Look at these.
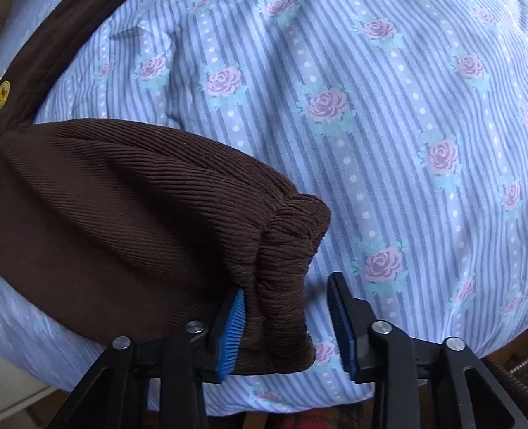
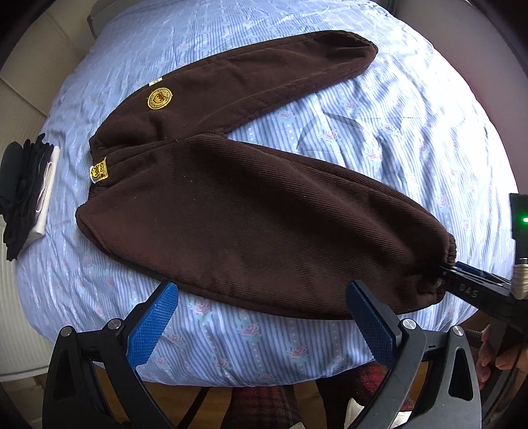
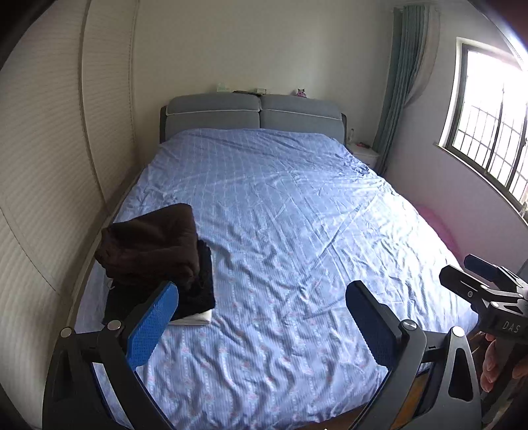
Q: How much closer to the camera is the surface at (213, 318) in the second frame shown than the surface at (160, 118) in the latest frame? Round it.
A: 140 centimetres
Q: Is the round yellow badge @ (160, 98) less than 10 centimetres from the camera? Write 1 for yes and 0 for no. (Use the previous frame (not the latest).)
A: 0
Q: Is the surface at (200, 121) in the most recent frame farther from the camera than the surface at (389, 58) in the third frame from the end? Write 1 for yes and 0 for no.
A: 1
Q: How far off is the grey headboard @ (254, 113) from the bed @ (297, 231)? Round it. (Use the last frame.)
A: 145 centimetres
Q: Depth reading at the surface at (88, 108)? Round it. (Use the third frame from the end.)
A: 16 centimetres
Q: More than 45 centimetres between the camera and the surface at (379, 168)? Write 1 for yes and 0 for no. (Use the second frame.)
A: 0
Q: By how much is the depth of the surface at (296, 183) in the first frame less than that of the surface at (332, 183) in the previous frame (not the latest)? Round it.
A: 10 centimetres
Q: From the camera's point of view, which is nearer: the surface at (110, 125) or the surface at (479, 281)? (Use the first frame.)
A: the surface at (479, 281)
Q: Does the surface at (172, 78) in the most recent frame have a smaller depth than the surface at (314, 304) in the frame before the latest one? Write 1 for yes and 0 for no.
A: 0
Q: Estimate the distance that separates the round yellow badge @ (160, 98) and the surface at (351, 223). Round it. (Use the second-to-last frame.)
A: 34 centimetres
